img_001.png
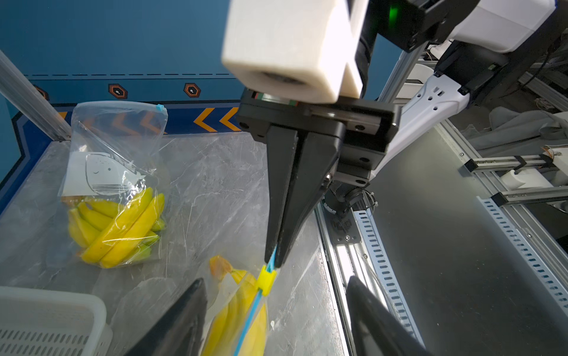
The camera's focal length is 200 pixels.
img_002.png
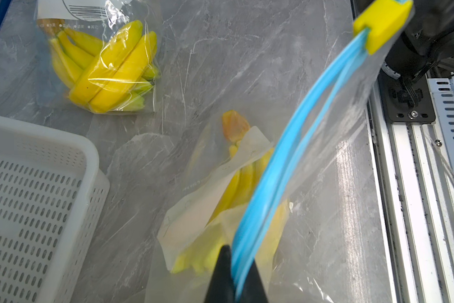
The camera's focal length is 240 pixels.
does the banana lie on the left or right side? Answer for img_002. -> Left.
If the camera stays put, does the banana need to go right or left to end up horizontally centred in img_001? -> Right.
